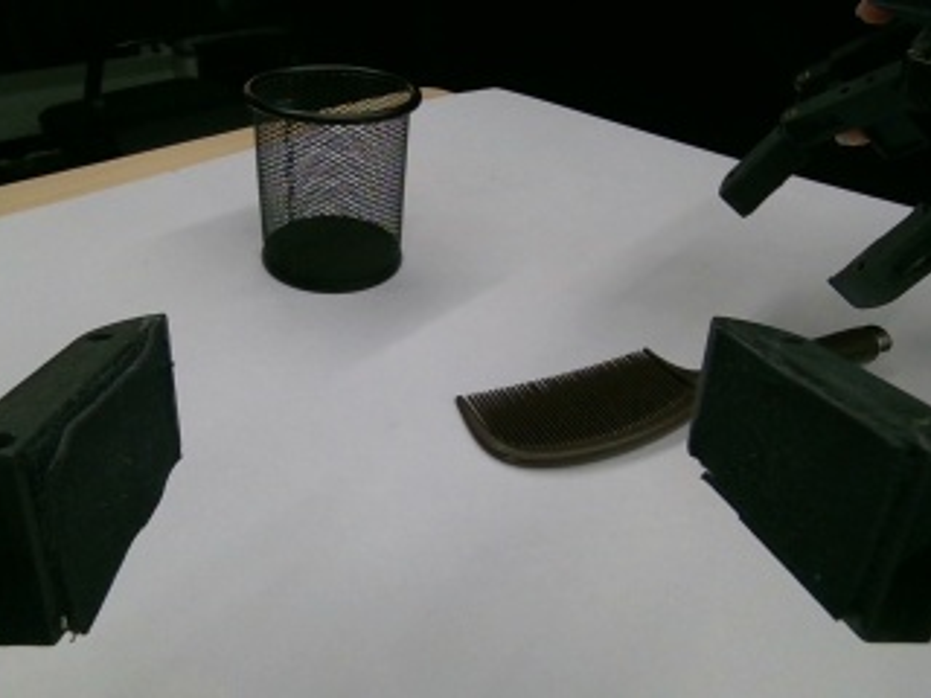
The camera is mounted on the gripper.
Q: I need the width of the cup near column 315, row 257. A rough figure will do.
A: around 3 in
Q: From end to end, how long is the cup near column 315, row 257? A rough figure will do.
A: around 5 in
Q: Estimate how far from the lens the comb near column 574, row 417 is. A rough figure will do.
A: around 11 in
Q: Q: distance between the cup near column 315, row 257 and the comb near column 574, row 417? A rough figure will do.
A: around 6 in
